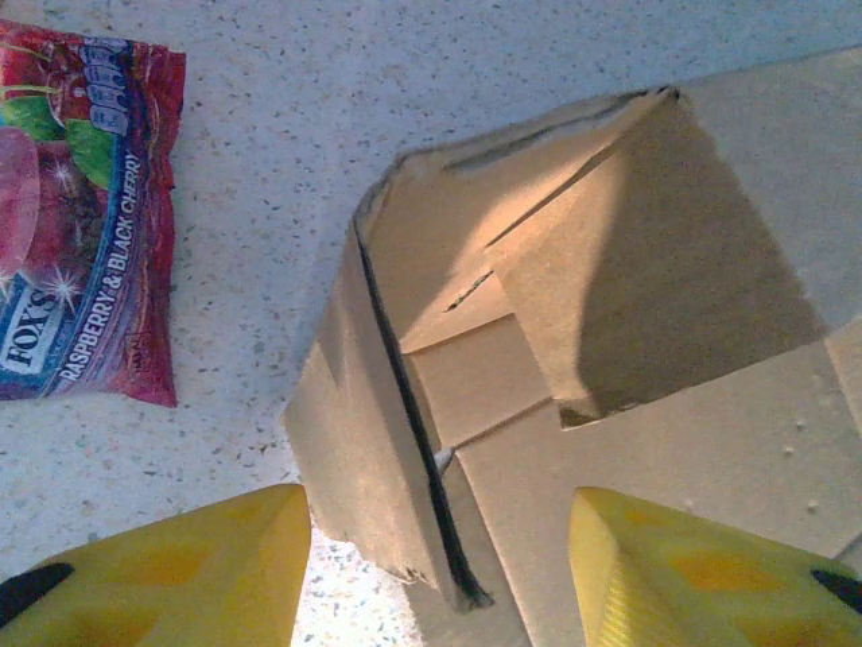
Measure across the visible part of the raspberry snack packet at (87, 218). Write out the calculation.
True size ≈ 11.5 cm
Edge pixels: (83, 392), (92, 37)
Size in pixels = √((92 - 83)² + (392 - 37)²) = 355 px
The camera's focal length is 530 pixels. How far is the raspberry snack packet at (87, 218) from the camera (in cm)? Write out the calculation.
Depth = focal length · true size / size in pixels = 530 · 11.5 / 355 = 17.2 cm
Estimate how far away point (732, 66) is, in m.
0.349
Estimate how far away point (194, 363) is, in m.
0.198
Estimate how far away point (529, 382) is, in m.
0.244
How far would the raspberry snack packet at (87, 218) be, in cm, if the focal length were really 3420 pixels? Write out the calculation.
Depth = focal length · true size / size in pixels = 3420 · 11.5 / 355 = 110.8 cm
